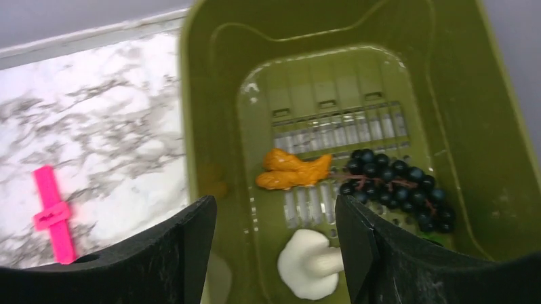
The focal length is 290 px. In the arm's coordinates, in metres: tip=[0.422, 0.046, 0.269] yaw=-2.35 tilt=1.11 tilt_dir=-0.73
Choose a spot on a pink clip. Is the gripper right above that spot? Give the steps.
Pink clip: at (51, 218)
Where the gripper would land: (299, 221)
Error right in the image ≈ -0.351 m
Error up in the image ≈ 0.006 m
Image right, in the arm's axes = (cos(yaw), sin(yaw)) = (cos(-2.35), sin(-2.35)) = (-0.703, -0.711)
Image up, in the arm's axes = (-sin(yaw), cos(yaw)) = (0.711, -0.703)
Move = error right * image right + error up * image up = -0.351 * (-0.703, -0.711) + 0.006 * (0.711, -0.703) = (0.251, 0.245) m
Target = tip + move = (0.422, 0.046) + (0.251, 0.245) = (0.673, 0.291) m
Length of the move = sqrt(0.251^2 + 0.245^2) = 0.351 m
Lined up (within 0.02 m)? 0.351 >= 0.02, so no
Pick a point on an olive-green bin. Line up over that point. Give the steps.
Olive-green bin: at (318, 77)
Where the gripper would land: (299, 221)
Error right in the image ≈ 0.030 m
Error up in the image ≈ 0.198 m
Image right, in the arm's axes = (cos(yaw), sin(yaw)) = (cos(-2.35), sin(-2.35)) = (-0.703, -0.711)
Image up, in the arm's axes = (-sin(yaw), cos(yaw)) = (0.711, -0.703)
Move = error right * image right + error up * image up = 0.030 * (-0.703, -0.711) + 0.198 * (0.711, -0.703) = (0.120, -0.161) m
Target = tip + move = (0.422, 0.046) + (0.120, -0.161) = (0.542, -0.115) m
Length of the move = sqrt(0.120^2 + (-0.161)^2) = 0.201 m
Already lined up (within 0.02 m)? 0.201 >= 0.02, so no
